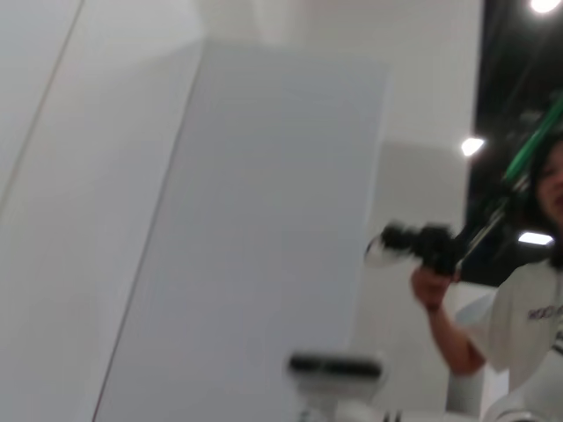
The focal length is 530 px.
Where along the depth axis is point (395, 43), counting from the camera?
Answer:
239.3 centimeters
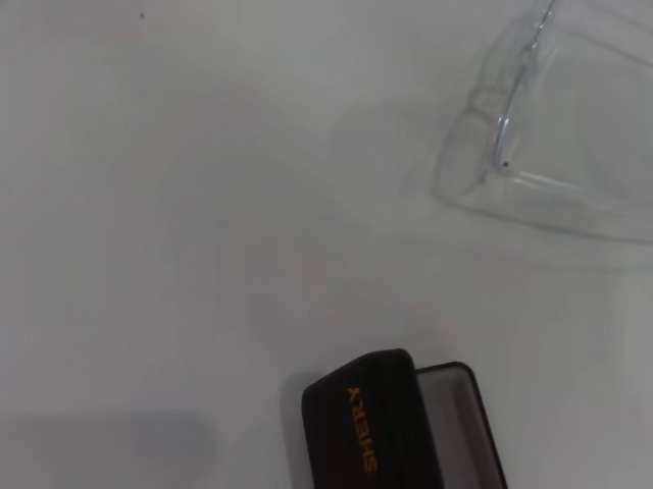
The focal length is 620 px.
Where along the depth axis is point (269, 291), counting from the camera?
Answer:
30.4 centimeters
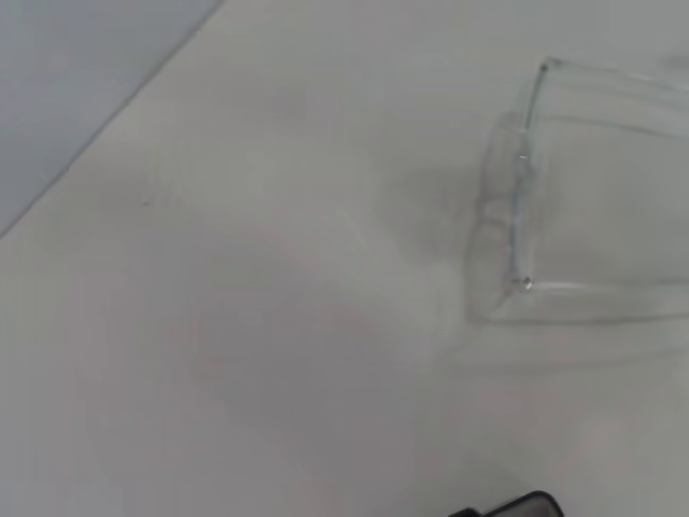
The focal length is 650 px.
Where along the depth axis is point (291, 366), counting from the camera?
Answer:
34.9 centimeters
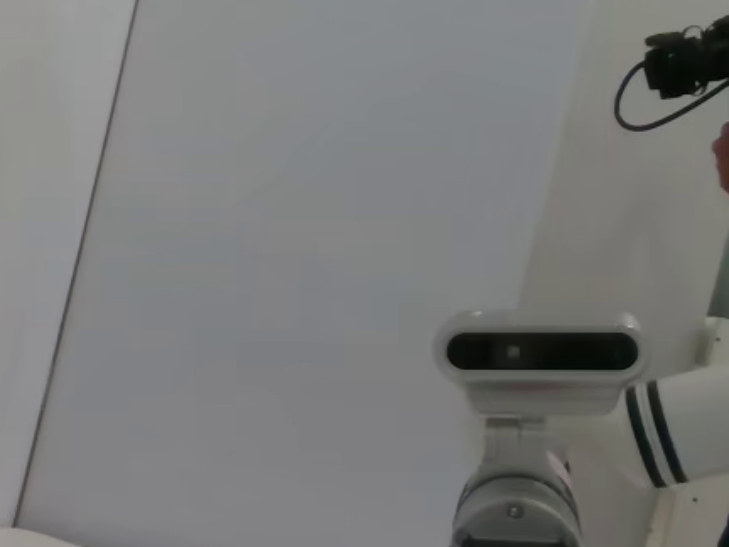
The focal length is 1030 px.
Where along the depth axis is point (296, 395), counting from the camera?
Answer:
89.7 centimeters
